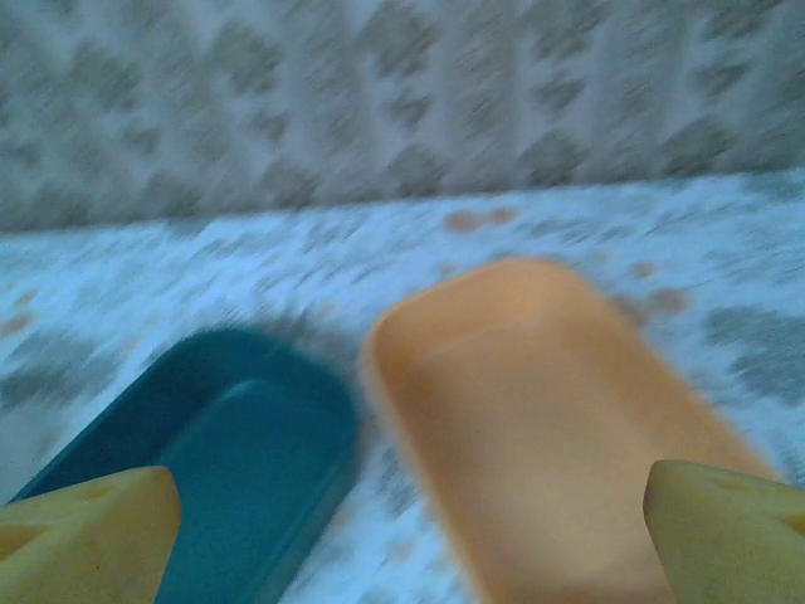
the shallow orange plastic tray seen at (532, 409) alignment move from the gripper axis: Right by 90 mm, down by 145 mm.
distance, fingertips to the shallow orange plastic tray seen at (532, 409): 274 mm.
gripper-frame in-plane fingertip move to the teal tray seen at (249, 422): Left by 119 mm, down by 169 mm.
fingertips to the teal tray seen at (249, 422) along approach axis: 231 mm.
